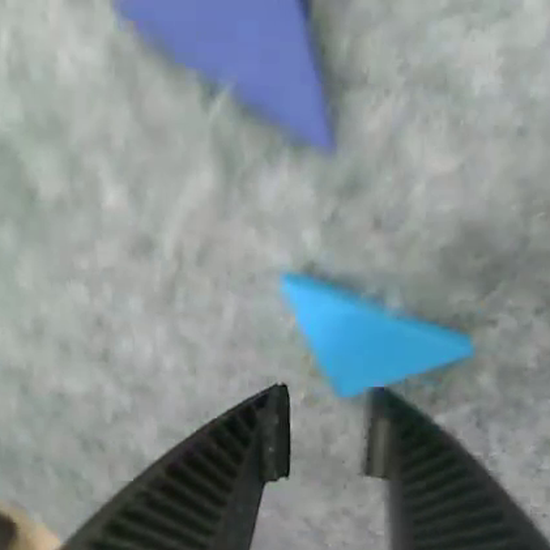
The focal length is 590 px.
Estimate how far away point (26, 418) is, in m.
0.15
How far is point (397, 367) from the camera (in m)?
0.14
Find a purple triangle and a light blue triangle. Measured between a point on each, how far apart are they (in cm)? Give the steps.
Purple triangle: pixel (250, 46), depth ≈ 11.3 cm
Light blue triangle: pixel (366, 346), depth ≈ 13.9 cm
Difference across the image ≈ 6.4 cm
Depth difference = 13.9 − 11.3 = 2.6 cm
Distance = √(difference across the image² + depth difference²) = √(6.4² + 2.6²) = 6.9 cm
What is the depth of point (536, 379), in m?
0.15
